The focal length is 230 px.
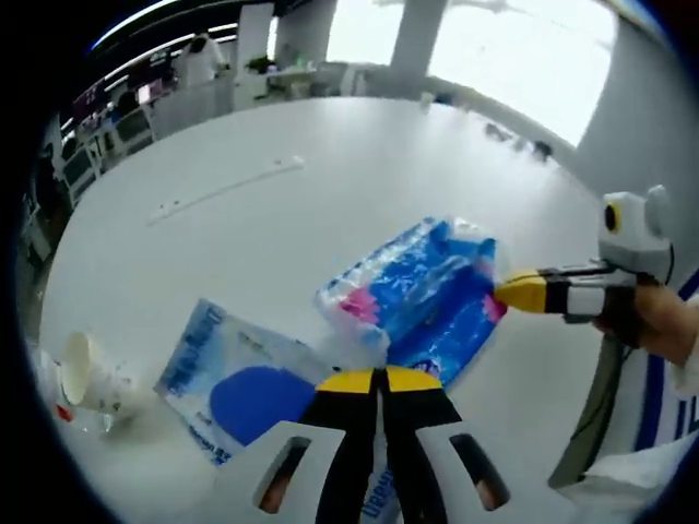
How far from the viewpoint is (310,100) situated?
72.8 cm

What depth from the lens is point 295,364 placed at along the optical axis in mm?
164

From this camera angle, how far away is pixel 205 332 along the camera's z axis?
0.494 ft

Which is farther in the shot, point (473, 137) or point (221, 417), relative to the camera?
point (473, 137)

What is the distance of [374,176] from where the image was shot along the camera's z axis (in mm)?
373

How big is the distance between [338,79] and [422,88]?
3.168 feet

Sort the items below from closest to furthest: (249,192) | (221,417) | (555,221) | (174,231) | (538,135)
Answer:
(221,417)
(174,231)
(249,192)
(555,221)
(538,135)

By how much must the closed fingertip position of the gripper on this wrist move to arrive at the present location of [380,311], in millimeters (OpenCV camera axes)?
(7, -26, 8)

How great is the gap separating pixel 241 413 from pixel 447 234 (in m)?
0.216

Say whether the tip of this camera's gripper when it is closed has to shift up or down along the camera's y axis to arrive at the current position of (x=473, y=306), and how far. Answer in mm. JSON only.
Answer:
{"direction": "up", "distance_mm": 22}

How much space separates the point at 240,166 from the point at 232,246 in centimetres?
21.2

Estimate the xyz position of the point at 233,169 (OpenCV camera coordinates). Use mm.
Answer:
(-254, -181, 340)

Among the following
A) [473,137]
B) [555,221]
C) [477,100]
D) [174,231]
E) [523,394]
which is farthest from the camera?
[477,100]

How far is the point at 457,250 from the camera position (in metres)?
0.170

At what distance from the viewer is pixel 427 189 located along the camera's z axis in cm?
37.3

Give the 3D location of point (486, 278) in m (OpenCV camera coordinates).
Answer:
(0.094, 0.008, 0.175)

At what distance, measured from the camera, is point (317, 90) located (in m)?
2.046

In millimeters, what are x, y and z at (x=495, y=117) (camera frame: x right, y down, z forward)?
(1134, -1398, 1577)

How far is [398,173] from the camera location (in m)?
0.393

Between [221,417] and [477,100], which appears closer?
[221,417]

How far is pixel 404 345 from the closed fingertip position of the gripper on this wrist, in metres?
0.023

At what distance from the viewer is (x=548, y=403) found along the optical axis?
6.62 inches

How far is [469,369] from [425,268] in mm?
116

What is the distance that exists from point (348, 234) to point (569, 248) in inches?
18.33

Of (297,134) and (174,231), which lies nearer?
(174,231)

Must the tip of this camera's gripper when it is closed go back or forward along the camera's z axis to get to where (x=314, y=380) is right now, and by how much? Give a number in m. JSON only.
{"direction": "forward", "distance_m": 0.036}

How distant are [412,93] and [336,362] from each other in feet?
9.117
